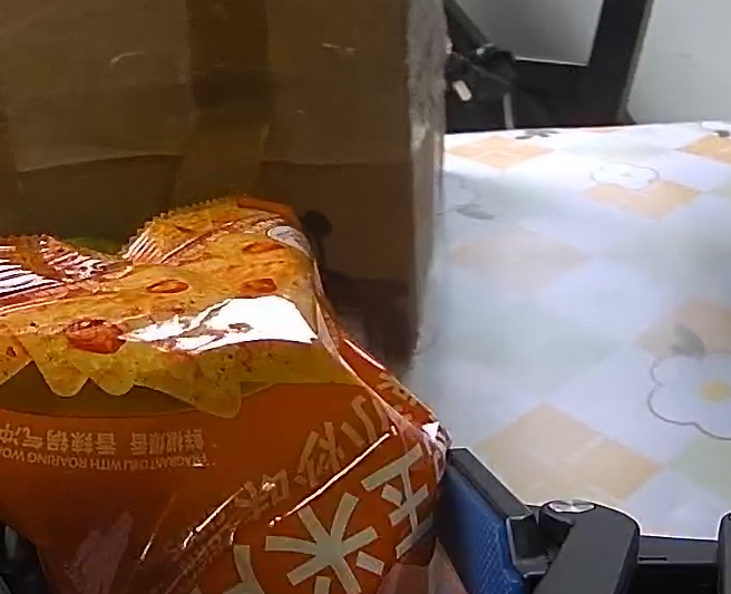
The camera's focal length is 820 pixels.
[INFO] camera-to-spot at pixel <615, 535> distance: 0.091 m
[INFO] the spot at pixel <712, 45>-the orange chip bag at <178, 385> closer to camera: the orange chip bag at <178, 385>
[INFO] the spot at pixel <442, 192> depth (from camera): 0.489 m
